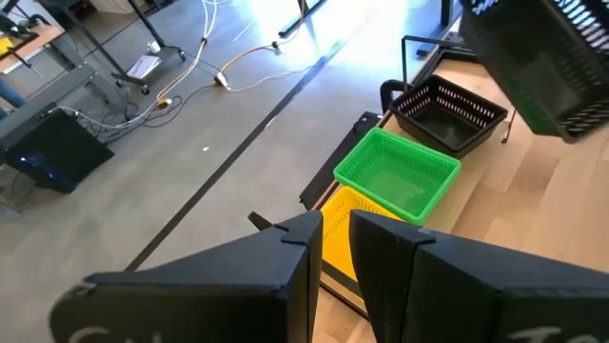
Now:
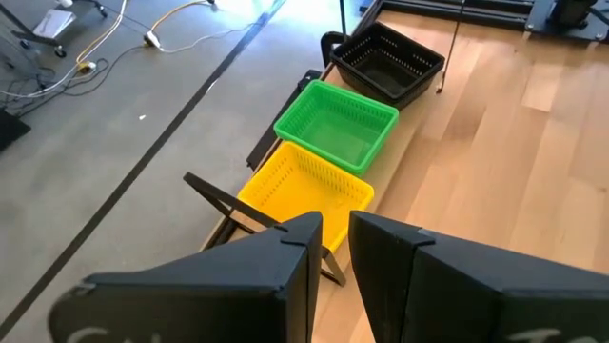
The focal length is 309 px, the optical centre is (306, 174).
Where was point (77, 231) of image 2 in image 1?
[140, 250]
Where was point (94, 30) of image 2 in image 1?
[174, 71]
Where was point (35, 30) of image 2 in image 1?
[129, 72]
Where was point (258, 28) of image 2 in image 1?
[316, 70]
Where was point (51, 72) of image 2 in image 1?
[136, 107]
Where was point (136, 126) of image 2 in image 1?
[200, 156]
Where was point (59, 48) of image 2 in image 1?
[145, 86]
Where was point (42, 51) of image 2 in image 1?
[131, 89]
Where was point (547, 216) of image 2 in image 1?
out of view
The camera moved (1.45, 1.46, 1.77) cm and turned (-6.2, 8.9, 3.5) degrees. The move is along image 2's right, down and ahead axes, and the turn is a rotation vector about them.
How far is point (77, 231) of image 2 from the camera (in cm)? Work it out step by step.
In image 1: (140, 250)
Lens distortion: small
With the camera's turn undone = (140, 250) rotated by (6.2, -8.9, -3.5) degrees = (82, 233)
Disparity in x = 82 - 77 = 5 px, too small to triangulate
Depth by eye: about 154.8 cm
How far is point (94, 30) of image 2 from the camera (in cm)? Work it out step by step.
In image 1: (174, 71)
Lens distortion: small
With the camera's turn undone = (174, 71) rotated by (6.2, -8.9, -3.5) degrees = (97, 32)
Disparity in x = 97 - 94 = 3 px, too small to triangulate
Depth by eye: about 247.1 cm
